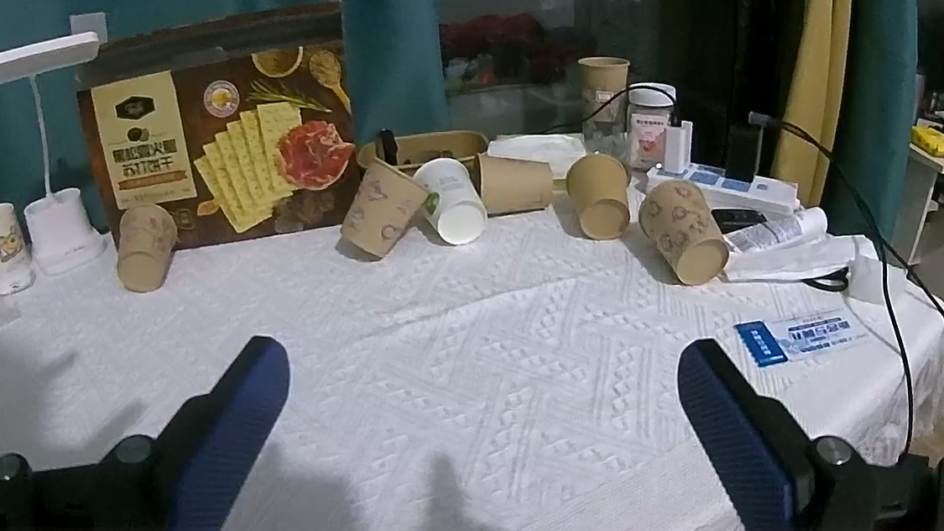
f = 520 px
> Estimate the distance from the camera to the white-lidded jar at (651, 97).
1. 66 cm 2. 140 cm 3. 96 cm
1
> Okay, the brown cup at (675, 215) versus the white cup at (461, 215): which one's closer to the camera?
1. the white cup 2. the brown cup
2
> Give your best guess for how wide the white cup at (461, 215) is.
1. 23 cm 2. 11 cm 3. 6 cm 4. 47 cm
3
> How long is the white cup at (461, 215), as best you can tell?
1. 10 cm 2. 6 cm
1
